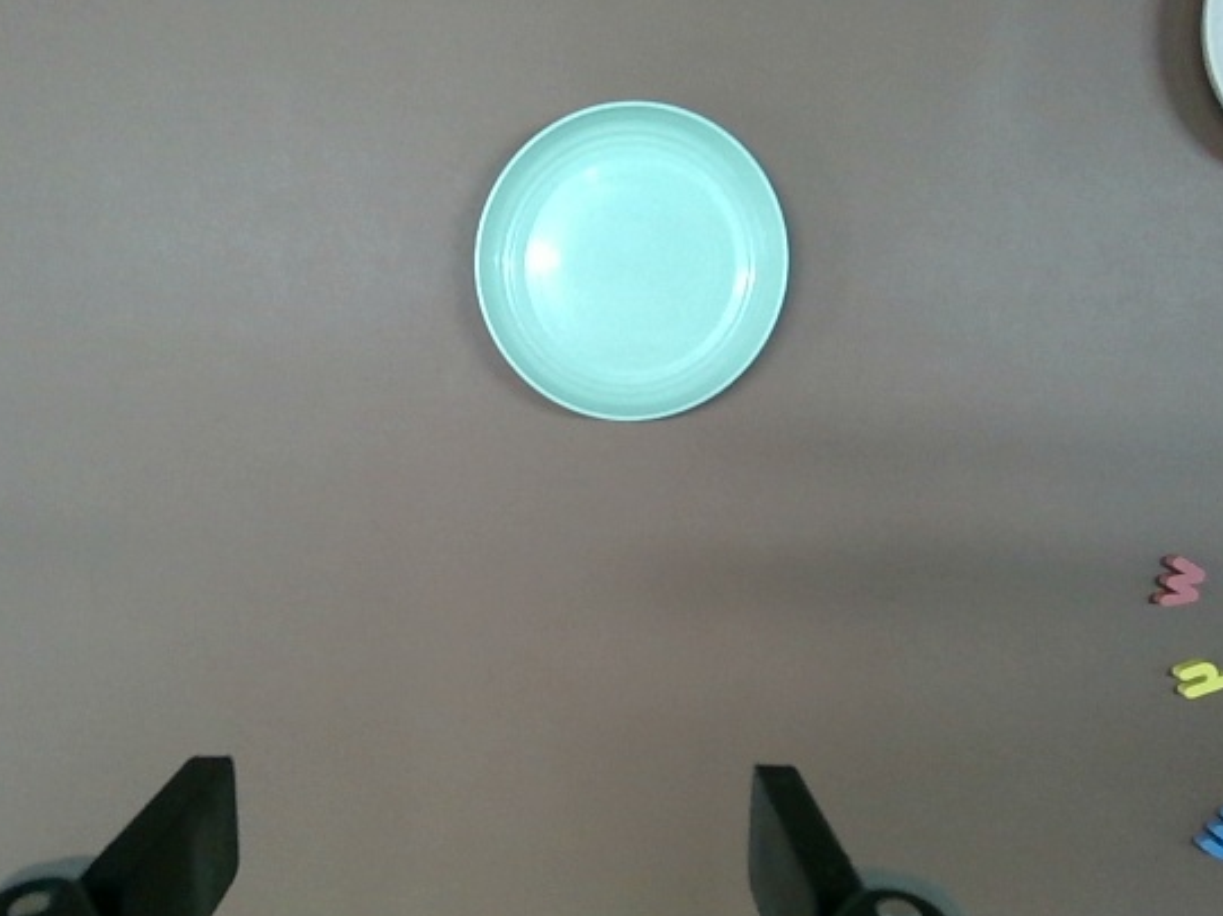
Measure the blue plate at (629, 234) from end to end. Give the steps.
Real span ≈ 19.8 cm
Edges: (631, 102), (631, 419)
Apparent span = 419 - 102 = 317 px
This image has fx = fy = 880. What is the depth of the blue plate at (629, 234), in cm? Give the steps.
Depth = focal length * real span / apparent span = 880 * 19.8 / 317 = 55.0 cm
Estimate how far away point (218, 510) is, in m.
0.620
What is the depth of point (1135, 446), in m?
0.592
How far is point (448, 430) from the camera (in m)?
0.604
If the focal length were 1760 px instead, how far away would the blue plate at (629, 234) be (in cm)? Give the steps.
Depth = focal length * real span / apparent span = 1760 * 19.8 / 317 = 109.9 cm
